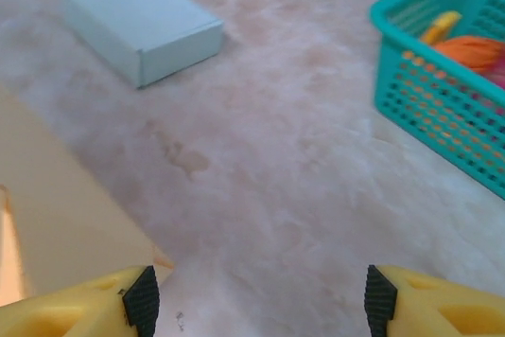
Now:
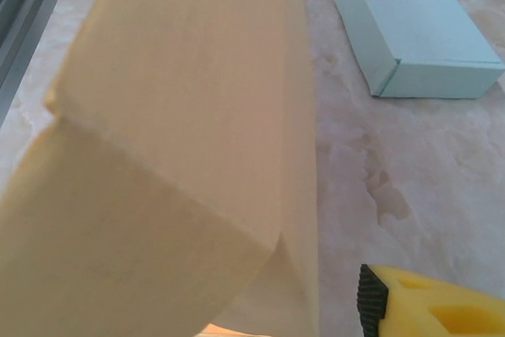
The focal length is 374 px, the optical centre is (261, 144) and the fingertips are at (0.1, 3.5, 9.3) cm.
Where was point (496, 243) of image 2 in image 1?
[275, 148]
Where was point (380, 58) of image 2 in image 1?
[126, 54]
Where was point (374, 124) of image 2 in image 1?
[151, 110]
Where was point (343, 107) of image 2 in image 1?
[118, 109]
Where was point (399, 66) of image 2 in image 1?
[143, 55]
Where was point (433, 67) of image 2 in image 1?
[170, 44]
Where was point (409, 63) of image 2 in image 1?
[149, 50]
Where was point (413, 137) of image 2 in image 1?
[185, 105]
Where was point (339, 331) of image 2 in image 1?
[202, 274]
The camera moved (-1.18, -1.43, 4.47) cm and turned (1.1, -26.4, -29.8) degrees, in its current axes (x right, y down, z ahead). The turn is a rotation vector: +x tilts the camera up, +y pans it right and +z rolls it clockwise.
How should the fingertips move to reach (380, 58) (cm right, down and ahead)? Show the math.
In image 1: (126, 54)
Lens distortion: small, but the parallax is too slight for a reliable depth
Depth ≈ 31.7 cm
Right of the camera = (x − centre x) × depth ÷ focal length = (380 − 261) × 31.7 ÷ 374 = 10.1 cm
Down from the camera = (y − centre y) × depth ÷ focal length = (58 − 144) × 31.7 ÷ 374 = -7.3 cm
Offset = (right, down, depth) − fingertips = (10.1, -7.3, 31.7) − (0.1, 3.5, 9.3) = (10.0, -10.8, 22.4) cm
If I closed now, would that point be between the fingertips? no
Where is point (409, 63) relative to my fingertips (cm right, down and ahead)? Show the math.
In image 1: (149, 50)
Lens distortion: small
With the camera's turn undone = (149, 50) rotated by (-1.1, 26.4, 29.8) degrees = (377, 59)
Shift in x = 377 − 409 = -32 px
Pixels from centre = 377 − 261 = 116 px
Depth = (focal length × move right − pixels from centre × move ahead) ÷ shift = (374 × (-1.18) − 116 × 4.47) ÷ (-32) = (-441.32 − 518.52) ÷ (-32) = -959.84 ÷ (-32) = 30.0 cm
Right of the camera = (x − centre x) × depth ÷ focal length = (409 − 261) × 30.0 ÷ 374 = 11.9 cm
Down from the camera = (y − centre y) × depth ÷ focal length = (63 − 144) × 30.0 ÷ 374 = -6.5 cm
Offset = (right, down, depth) − fingertips = (11.9, -6.5, 30.0) − (0.1, 3.5, 9.3) = (11.8, -10.0, 20.7) cm
If I closed now, would that point be between the fingertips? no
